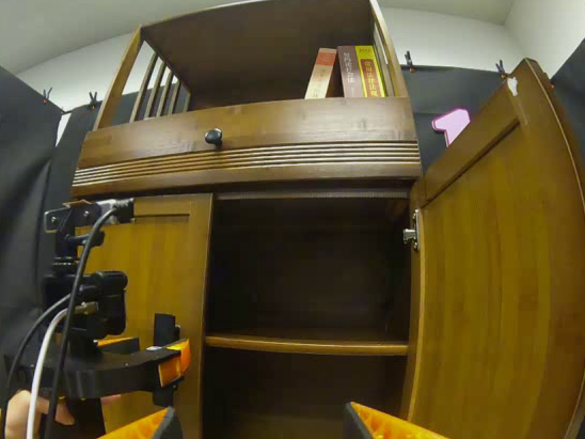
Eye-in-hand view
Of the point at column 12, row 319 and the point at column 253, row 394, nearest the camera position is the point at column 253, row 394.
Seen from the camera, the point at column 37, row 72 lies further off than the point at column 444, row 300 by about 1.782 meters.
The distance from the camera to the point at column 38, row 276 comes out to 1.037 meters.
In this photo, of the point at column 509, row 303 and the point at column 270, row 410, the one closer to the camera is the point at column 509, row 303.
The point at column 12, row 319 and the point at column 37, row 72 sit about 2.565 meters from each other.
